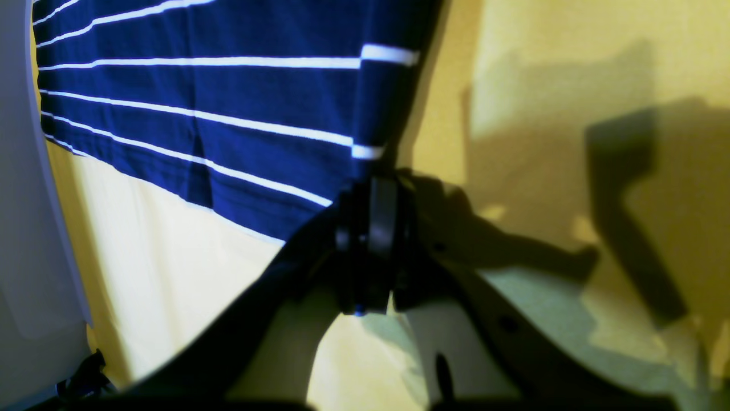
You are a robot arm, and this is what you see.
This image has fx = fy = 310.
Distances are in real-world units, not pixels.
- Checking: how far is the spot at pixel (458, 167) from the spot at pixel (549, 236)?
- 35 millimetres
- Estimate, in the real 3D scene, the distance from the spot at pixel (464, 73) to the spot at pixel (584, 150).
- 40 millimetres
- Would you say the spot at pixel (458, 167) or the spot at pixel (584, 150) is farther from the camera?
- the spot at pixel (458, 167)
